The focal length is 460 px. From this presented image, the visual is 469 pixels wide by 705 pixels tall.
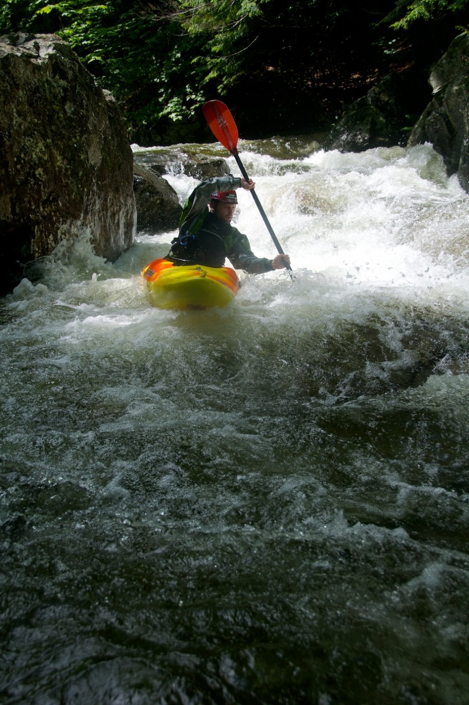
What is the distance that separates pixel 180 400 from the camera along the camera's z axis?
2.63 m

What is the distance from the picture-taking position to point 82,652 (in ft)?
3.77

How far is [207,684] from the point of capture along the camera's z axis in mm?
1065

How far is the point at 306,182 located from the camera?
24.1ft

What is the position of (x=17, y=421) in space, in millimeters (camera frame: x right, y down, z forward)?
(-1087, 346, 2309)

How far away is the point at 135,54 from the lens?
12734 millimetres

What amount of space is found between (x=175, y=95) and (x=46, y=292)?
398 inches

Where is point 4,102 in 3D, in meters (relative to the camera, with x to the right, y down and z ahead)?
(-1.99, -2.16, 3.99)

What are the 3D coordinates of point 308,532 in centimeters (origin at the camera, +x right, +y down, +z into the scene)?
(26, 63, 162)

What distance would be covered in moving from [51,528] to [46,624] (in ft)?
1.38

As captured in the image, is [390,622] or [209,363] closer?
[390,622]

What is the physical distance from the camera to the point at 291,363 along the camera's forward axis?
3127 mm

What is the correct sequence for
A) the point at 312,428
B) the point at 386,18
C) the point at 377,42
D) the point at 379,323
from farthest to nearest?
the point at 377,42 → the point at 386,18 → the point at 379,323 → the point at 312,428

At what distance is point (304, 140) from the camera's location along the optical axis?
10469mm

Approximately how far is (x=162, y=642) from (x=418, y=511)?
105 cm

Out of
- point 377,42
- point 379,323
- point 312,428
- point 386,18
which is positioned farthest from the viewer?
point 377,42

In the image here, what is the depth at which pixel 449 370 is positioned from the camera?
2969 millimetres

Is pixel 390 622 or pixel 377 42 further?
pixel 377 42

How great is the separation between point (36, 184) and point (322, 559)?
13.9 ft

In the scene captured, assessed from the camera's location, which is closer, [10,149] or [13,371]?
[13,371]

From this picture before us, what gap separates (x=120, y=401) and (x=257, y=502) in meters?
1.12

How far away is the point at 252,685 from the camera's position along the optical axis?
1068 mm

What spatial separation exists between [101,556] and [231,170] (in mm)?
8319
